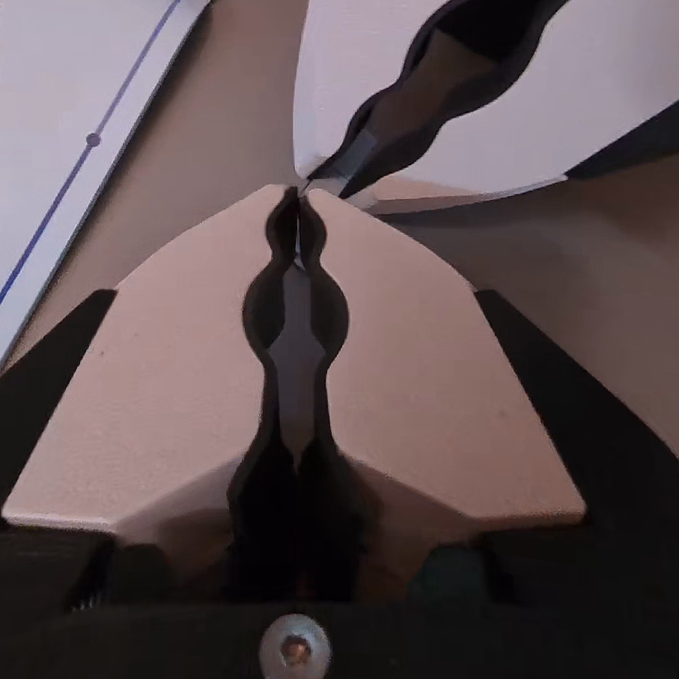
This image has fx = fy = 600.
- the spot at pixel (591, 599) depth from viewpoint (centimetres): 6
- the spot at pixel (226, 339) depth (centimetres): 9
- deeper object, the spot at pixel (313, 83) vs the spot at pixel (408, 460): spot at pixel (313, 83)
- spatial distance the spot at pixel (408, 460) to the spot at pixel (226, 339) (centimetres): 3
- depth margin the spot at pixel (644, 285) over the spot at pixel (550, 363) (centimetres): 12
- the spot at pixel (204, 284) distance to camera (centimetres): 10
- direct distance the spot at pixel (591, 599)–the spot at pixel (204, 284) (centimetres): 6
